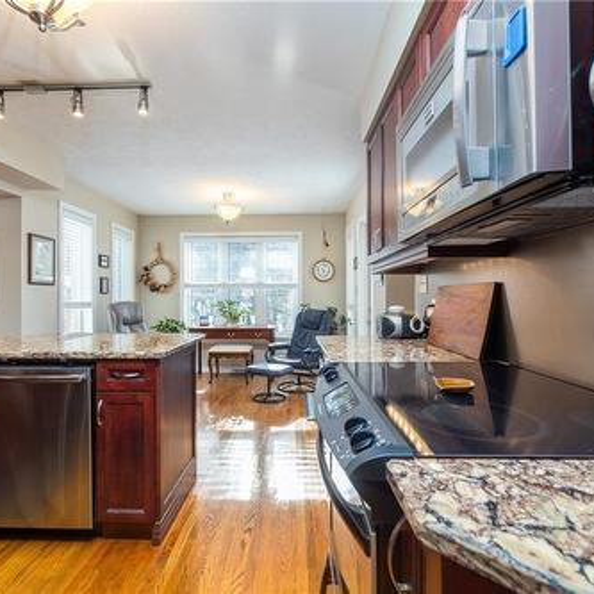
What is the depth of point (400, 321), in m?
2.473
